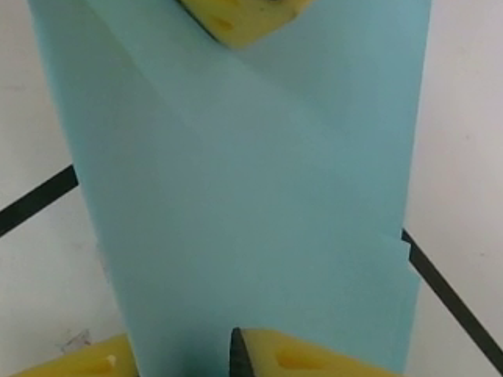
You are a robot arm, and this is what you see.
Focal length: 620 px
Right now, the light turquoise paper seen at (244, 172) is 0.03 m from the gripper tips.
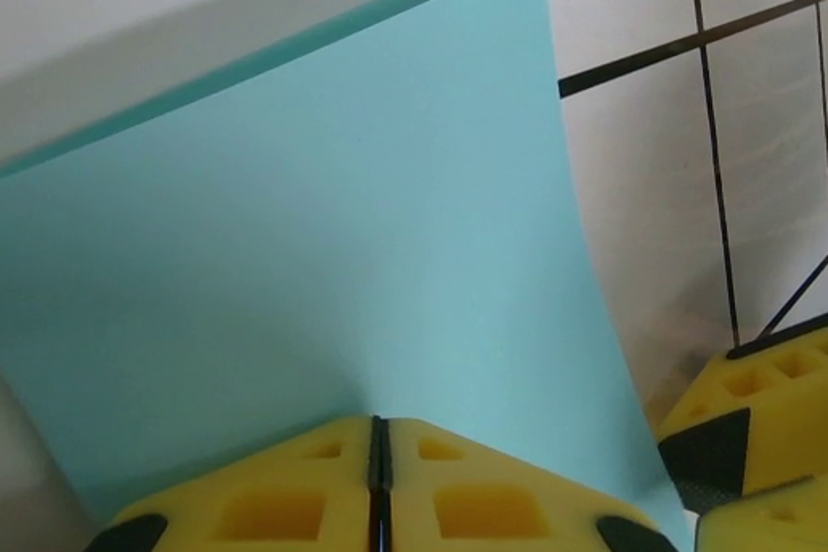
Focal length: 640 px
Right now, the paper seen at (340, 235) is 0.03 m from the gripper tips.
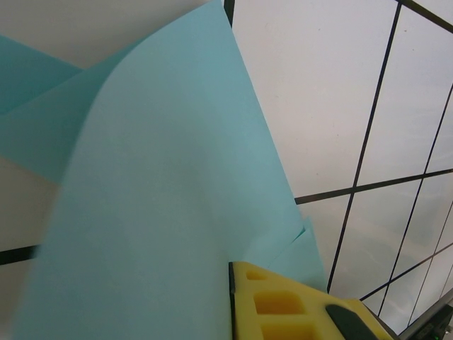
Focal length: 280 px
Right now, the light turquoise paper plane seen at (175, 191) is 0.03 m from the gripper tips.
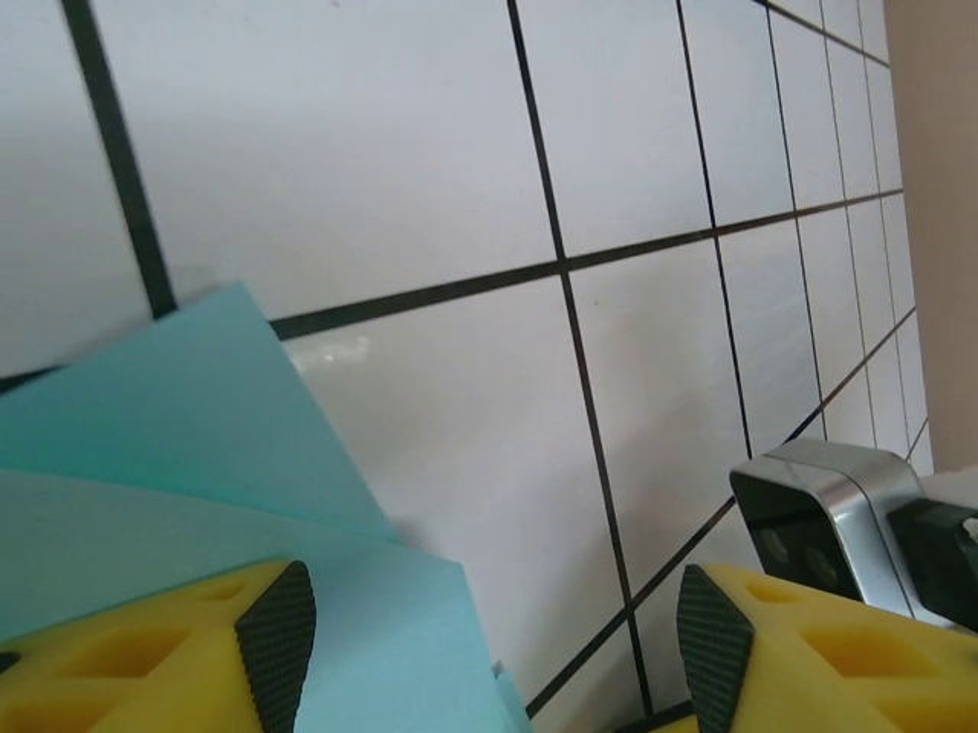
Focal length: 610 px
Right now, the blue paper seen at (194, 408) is 0.05 m from the gripper tips.
